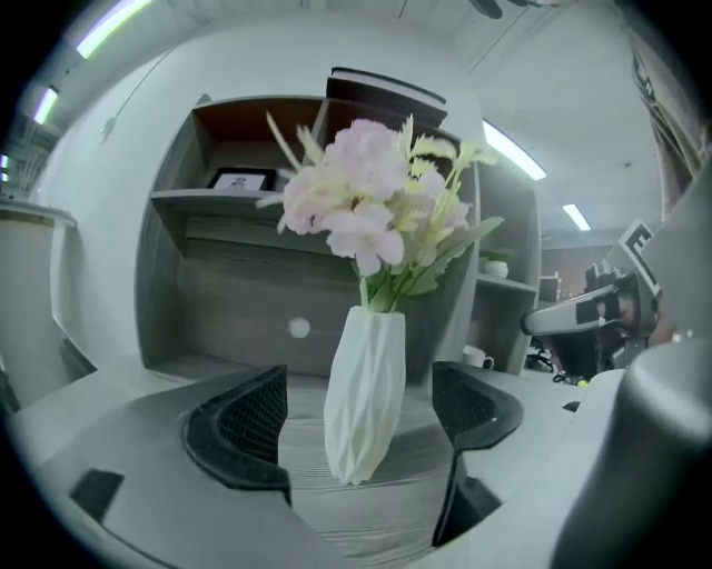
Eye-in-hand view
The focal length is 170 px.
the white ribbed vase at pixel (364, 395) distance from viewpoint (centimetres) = 11.5
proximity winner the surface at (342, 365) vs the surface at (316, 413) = surface at (342, 365)
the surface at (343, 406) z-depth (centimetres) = 11.6
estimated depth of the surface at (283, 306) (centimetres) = 33.8
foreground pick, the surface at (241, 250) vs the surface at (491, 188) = surface at (241, 250)
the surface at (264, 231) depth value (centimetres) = 31.3
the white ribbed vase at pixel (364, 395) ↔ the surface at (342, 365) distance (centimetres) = 2.9
